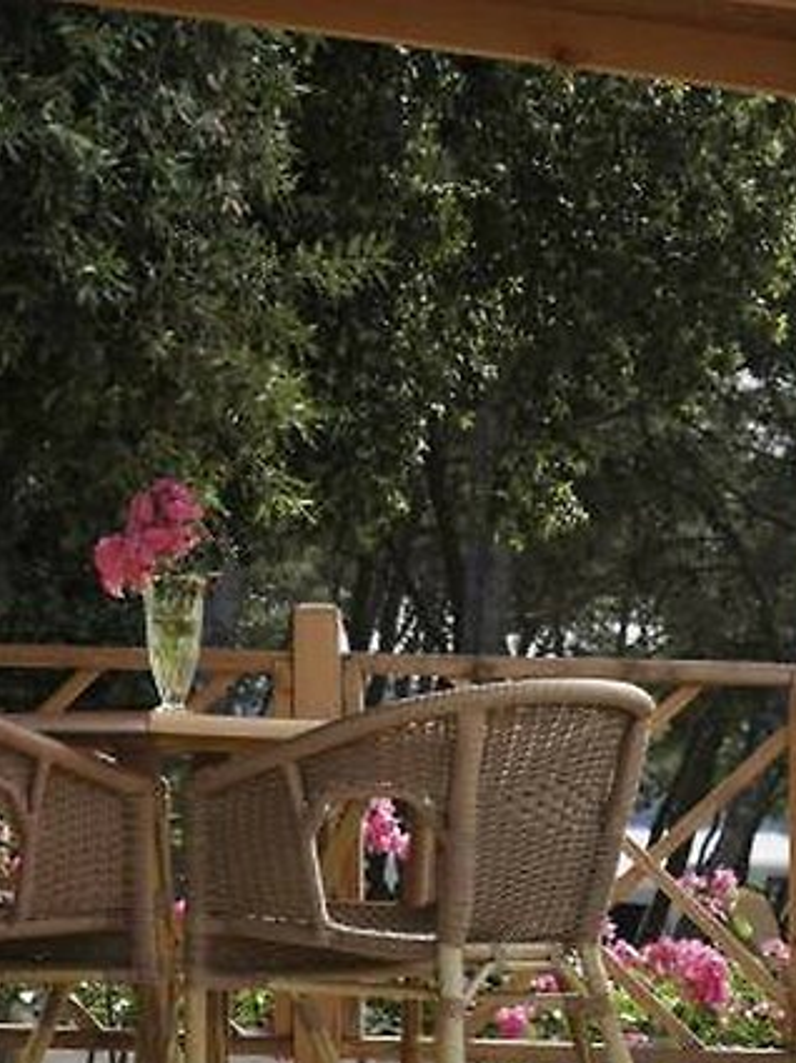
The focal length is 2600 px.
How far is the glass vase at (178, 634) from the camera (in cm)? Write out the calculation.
Edge pixels: (174, 575), (174, 710)
Actual size: about 23.7 cm
Apparent size = 710 - 575 = 135 px
Depth = focal length * actual size / apparent size = 2600 * 23.7 / 135 = 456.4 cm
